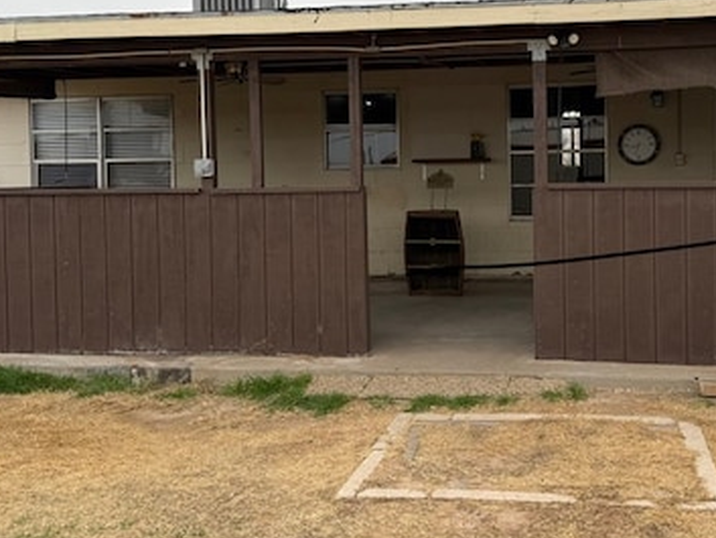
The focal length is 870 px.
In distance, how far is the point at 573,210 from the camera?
18.0 ft

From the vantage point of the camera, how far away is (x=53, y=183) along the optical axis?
33.0 feet

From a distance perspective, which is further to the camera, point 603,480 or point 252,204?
point 252,204

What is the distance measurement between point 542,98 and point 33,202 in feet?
12.0

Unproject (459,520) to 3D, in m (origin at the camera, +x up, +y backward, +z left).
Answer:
(-0.98, -3.47, -0.40)

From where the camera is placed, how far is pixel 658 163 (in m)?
8.55

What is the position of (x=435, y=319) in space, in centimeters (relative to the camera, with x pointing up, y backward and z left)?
(-42, -735, -66)

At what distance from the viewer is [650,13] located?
16.0 ft

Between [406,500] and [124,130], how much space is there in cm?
712

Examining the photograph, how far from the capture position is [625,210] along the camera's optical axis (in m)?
5.37

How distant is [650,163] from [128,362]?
5.38 meters

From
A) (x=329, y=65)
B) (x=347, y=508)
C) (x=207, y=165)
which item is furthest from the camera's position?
(x=329, y=65)

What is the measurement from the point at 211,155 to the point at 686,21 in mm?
3301

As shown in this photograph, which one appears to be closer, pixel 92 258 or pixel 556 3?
pixel 556 3

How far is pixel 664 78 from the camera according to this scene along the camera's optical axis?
5208mm

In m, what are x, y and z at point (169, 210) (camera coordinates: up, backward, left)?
(0.42, -6.19, 1.29)

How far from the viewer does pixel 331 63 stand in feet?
24.1

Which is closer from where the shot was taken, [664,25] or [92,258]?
[664,25]

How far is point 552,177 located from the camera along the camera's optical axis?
885cm

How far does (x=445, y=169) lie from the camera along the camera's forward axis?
9.16 meters

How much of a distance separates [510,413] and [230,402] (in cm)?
171

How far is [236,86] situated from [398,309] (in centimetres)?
315

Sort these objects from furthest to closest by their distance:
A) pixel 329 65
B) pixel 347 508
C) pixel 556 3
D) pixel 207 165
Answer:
pixel 329 65
pixel 207 165
pixel 556 3
pixel 347 508
